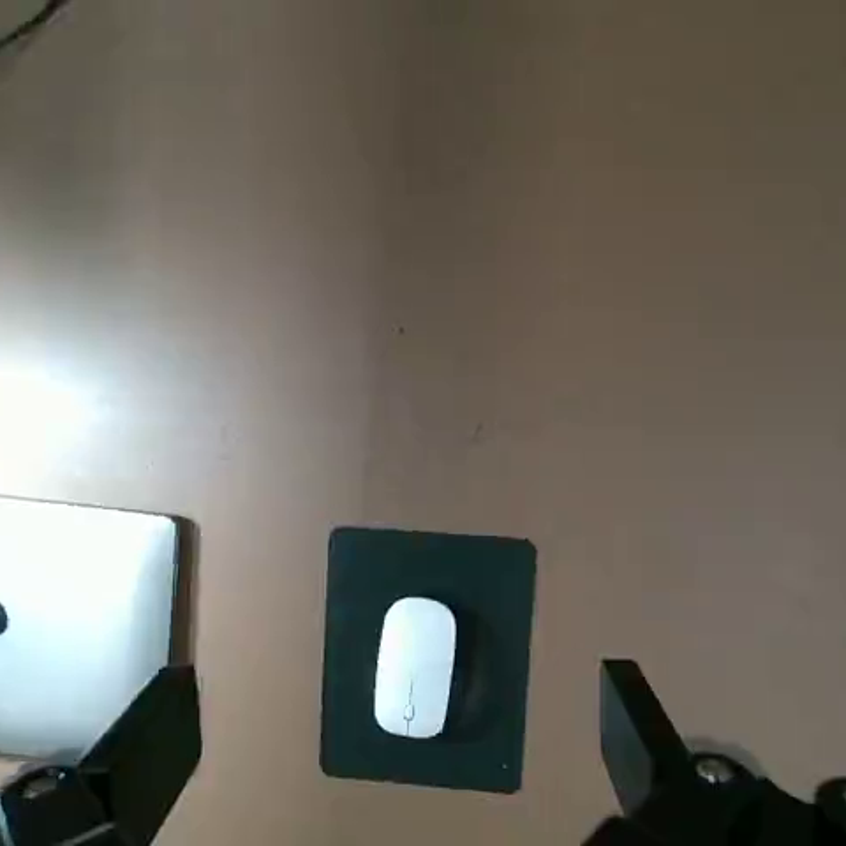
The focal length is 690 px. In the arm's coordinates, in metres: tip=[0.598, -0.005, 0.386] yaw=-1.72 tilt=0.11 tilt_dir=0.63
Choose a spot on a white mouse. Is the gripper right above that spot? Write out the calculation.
White mouse: pixel (418, 630)
Spot straight below the gripper: (471, 476)
Offset right in the image ≈ -0.041 m
Offset up in the image ≈ -0.117 m
Image right, in the arm's axes = (cos(yaw), sin(yaw)) = (cos(-1.72), sin(-1.72)) = (-0.149, -0.989)
Image up, in the arm's axes = (-sin(yaw), cos(yaw)) = (0.989, -0.149)
Move = offset right · image right + offset up · image up = -0.041 · (-0.149, -0.989) + (-0.117) · (0.989, -0.149) = (-0.110, 0.058) m
Target = tip + move = (0.598, -0.005) + (-0.110, 0.058) = (0.488, 0.053) m
Length of the move = √((-0.110)² + 0.058²) = 0.124 m
Lined up (within 0.02 m)? 0.124 ≥ 0.02, so no
